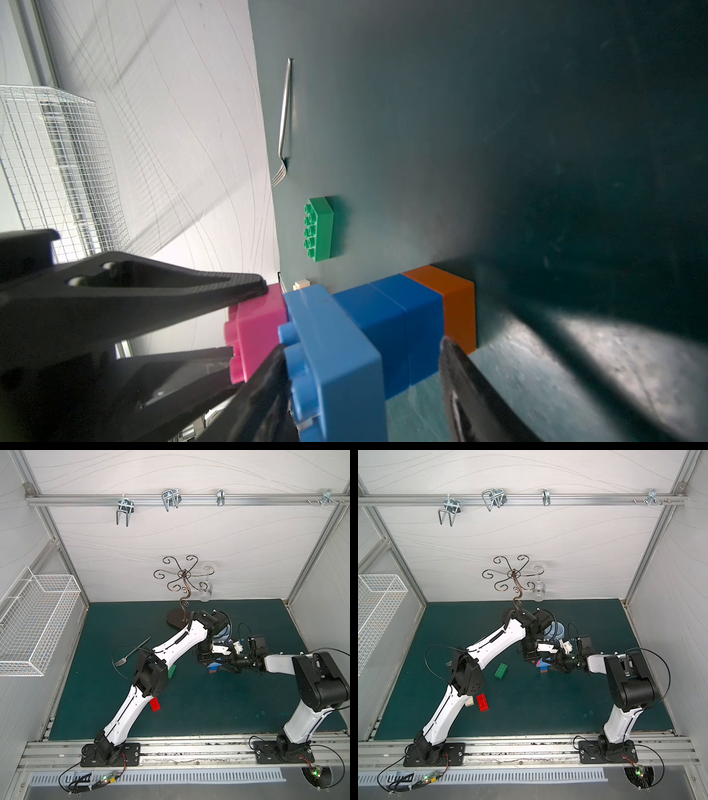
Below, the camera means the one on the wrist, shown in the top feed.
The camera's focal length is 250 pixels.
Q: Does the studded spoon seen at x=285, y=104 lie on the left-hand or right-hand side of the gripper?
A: Left.
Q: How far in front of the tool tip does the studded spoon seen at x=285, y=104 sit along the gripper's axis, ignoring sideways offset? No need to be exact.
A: 355 mm.
